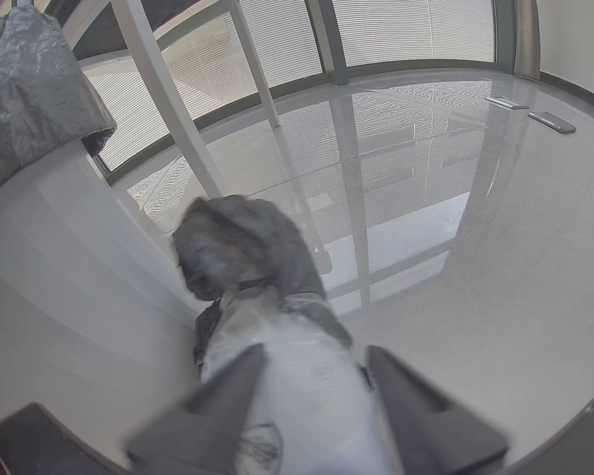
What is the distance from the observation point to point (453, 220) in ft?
0.556

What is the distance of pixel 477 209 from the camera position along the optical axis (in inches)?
6.59

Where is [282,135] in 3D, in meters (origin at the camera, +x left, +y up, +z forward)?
(0.040, 0.256, 0.484)

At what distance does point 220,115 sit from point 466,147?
1.062 m

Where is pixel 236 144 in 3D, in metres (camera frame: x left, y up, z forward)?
(0.177, 0.265, 0.549)

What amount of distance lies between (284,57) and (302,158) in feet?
3.062

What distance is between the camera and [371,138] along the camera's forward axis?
342 millimetres

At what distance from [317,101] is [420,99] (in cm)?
36.5

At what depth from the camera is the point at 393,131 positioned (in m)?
0.340

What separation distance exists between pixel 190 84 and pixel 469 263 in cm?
128.1

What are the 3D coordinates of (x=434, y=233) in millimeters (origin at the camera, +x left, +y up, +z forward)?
(-129, 4, 168)

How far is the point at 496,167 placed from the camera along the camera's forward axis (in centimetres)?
19.9

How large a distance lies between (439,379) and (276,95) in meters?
1.176

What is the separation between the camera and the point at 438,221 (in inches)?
6.89

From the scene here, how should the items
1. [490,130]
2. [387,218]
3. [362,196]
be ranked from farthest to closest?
[490,130] > [362,196] > [387,218]

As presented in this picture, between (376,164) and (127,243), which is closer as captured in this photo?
(127,243)

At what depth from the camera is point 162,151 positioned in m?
0.956

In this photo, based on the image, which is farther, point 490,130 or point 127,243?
point 490,130

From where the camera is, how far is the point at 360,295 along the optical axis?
153 millimetres

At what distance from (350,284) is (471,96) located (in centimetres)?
74.1

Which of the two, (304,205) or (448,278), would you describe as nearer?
(448,278)

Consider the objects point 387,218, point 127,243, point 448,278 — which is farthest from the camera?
point 387,218

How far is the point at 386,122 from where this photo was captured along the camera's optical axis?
0.381 m
